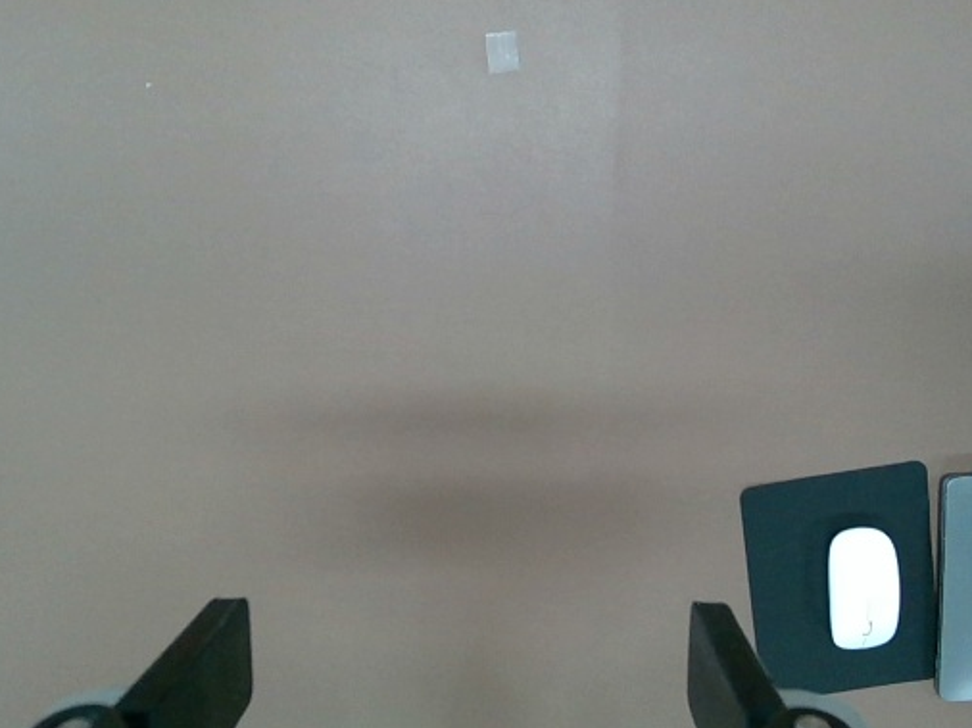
If this photo were printed mirror-reversed across a two-page spread, which page would the mouse be on, left or right? Left.
To centre the mouse in view, should the wrist camera pan left or right? Right.
